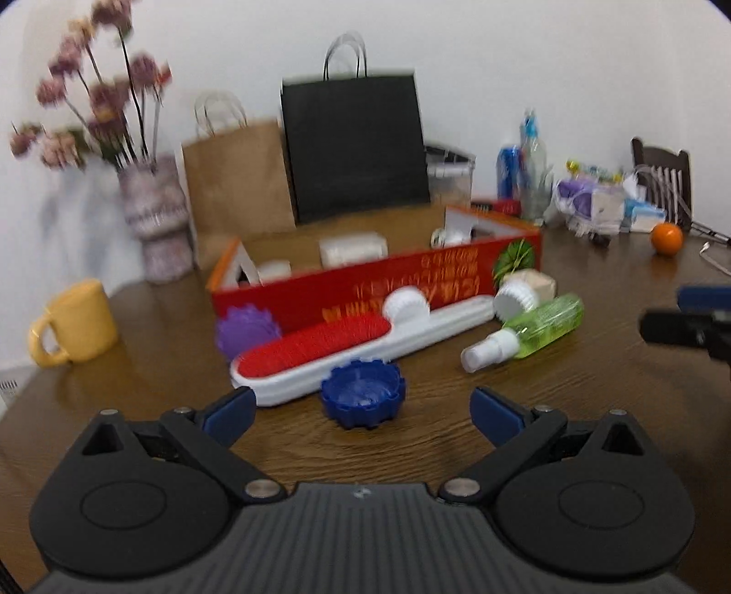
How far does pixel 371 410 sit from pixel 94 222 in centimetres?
78.4

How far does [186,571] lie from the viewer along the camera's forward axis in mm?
34

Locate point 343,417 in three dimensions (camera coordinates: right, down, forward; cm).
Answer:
(-1.2, 6.9, 20.0)

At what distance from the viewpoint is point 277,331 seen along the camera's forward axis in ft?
0.898

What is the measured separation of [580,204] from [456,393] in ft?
1.864

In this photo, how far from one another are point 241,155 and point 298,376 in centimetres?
52.3

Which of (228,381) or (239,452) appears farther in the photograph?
(228,381)

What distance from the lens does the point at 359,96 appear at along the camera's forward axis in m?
0.541

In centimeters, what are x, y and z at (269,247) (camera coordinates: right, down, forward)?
(-13.6, -8.3, 47.5)

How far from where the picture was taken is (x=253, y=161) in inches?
23.02

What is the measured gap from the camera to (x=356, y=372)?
223mm

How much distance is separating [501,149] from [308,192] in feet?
1.660

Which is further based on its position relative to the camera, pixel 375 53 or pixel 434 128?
pixel 434 128

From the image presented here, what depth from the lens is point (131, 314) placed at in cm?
44.2

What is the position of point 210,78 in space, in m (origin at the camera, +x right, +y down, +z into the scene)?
(-0.320, -0.472, 0.544)

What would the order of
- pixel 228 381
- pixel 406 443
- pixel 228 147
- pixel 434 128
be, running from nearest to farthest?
pixel 406 443
pixel 228 381
pixel 228 147
pixel 434 128

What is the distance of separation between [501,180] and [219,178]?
651 millimetres

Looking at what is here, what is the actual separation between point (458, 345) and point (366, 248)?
222 millimetres

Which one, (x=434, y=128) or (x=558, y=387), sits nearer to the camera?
(x=558, y=387)

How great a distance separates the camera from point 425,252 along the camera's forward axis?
0.956ft

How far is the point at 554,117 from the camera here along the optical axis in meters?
0.732

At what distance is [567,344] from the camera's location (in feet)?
0.830

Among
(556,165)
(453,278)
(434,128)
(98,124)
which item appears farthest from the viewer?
(556,165)
